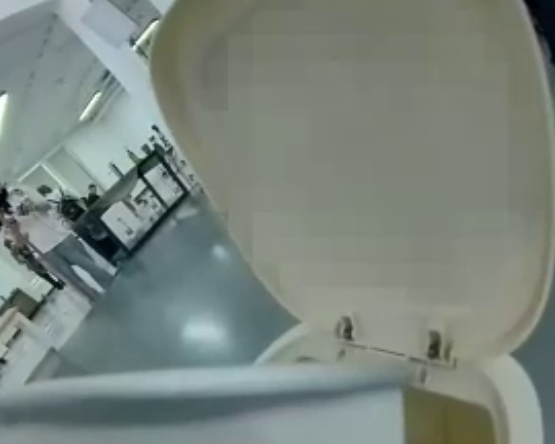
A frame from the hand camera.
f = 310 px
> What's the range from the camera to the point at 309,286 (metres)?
Estimated at 0.230 metres.
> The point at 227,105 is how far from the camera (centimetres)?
Estimated at 17.1 centimetres.
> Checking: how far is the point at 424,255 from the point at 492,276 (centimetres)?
Roughly 3.6 centimetres in a straight line.
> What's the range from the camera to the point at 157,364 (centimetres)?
106.6 centimetres, roughly.
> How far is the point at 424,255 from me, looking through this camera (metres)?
0.167 metres or so.
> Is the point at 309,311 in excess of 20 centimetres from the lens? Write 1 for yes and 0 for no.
1
